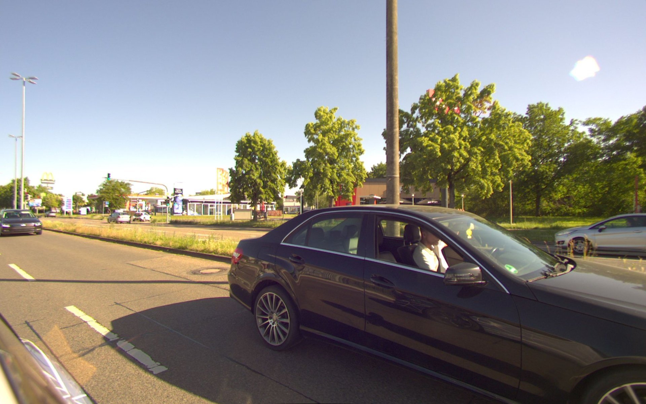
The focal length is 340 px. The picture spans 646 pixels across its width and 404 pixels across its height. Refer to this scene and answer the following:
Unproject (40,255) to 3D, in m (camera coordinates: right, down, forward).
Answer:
(-9.25, 1.77, 11.18)

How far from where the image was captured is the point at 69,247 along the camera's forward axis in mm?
13593

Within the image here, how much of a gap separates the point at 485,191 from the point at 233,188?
27.2m

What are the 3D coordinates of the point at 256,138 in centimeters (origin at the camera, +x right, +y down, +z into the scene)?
(-749, -733, 4070)

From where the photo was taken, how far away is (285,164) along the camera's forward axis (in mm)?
42918

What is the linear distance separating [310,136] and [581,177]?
34.1 m

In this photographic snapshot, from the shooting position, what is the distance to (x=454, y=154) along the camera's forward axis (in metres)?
21.2

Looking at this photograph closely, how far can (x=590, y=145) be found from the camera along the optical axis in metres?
47.2

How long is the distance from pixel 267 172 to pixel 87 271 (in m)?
35.8

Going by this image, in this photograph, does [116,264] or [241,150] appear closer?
[116,264]

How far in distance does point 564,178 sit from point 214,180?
55100 millimetres

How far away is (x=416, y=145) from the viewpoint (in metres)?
25.2

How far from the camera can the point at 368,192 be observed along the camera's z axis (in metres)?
46.8

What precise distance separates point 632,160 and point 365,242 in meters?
40.2

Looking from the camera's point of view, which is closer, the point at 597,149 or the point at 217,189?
the point at 597,149

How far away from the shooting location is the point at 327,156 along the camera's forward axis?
1367 inches

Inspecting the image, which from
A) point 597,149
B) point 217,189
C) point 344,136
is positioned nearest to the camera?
point 344,136

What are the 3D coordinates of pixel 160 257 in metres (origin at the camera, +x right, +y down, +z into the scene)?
(-4.90, 1.70, 10.43)

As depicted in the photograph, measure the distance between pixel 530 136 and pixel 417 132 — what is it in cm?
763

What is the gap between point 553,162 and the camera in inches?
1740

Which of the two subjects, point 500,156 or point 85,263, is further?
point 500,156

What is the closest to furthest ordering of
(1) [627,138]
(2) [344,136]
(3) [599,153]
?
(2) [344,136] → (1) [627,138] → (3) [599,153]

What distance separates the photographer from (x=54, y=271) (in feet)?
26.8
